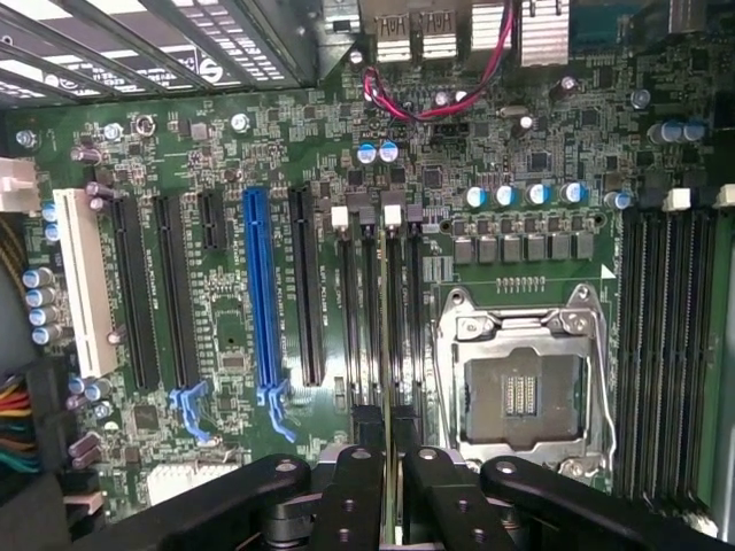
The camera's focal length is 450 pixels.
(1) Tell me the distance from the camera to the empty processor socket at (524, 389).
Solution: 20.9 cm
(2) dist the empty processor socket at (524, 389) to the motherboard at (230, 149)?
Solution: 17.3 cm
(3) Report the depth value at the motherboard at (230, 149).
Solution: 20.2 cm
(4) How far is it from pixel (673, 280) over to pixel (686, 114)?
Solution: 7.1 cm
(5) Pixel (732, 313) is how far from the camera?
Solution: 19.8 cm
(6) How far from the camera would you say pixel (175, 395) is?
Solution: 20.6 cm
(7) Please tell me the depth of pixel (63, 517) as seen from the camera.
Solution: 20.8 cm
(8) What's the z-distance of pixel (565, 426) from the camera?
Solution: 21.0 cm
